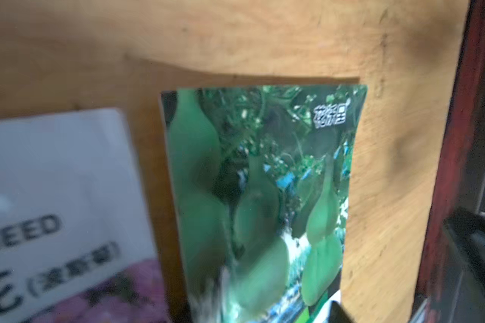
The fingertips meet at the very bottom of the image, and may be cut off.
- jaw tip to the gourd seed packet near (263, 195) distance: 4 centimeters
